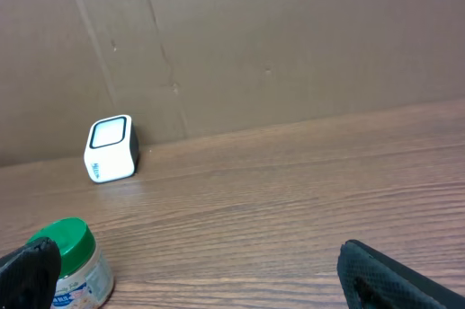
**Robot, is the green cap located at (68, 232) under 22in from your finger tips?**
Yes.

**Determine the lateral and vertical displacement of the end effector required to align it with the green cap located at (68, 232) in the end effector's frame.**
Left: 5.3in, then down: 5.1in.

